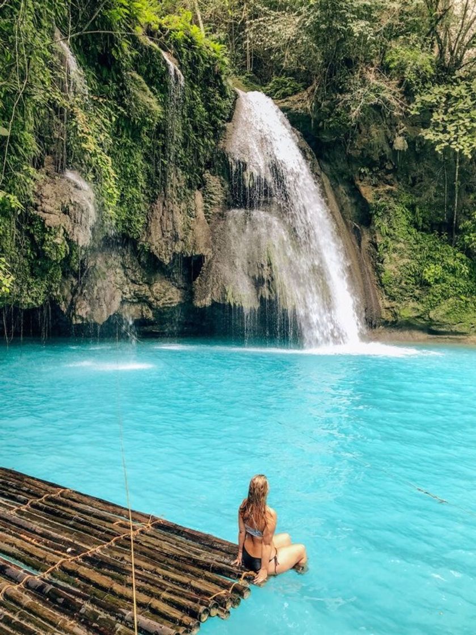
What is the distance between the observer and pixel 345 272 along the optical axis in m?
15.9

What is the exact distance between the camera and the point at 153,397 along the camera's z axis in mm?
8625

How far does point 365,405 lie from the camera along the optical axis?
8180mm

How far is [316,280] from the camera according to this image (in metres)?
14.9

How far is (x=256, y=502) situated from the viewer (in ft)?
11.7

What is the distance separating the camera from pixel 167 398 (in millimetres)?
8562

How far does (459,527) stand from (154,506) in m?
2.76

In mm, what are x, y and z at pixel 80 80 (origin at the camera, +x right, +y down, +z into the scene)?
(-3300, -4957, 10938)

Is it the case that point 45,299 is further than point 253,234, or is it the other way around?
point 253,234

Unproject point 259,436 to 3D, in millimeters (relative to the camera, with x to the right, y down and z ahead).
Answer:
(281, 1547, 6801)

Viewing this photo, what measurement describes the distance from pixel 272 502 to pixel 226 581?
1834 mm

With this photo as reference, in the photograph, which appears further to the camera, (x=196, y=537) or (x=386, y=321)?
(x=386, y=321)

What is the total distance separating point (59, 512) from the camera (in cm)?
402

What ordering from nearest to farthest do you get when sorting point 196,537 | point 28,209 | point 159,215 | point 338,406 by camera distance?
point 196,537, point 338,406, point 28,209, point 159,215

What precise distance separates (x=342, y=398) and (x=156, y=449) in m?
3.50

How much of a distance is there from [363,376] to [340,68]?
412 inches

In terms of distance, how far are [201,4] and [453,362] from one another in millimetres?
15486

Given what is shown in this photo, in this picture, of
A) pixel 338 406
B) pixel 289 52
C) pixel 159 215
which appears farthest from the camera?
pixel 289 52

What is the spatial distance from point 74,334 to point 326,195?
28.5 feet

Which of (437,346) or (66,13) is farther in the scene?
(437,346)

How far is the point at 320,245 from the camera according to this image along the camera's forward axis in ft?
50.7

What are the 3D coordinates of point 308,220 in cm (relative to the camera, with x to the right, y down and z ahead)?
(209, -285, 1542)

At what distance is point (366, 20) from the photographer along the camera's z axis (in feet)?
49.1
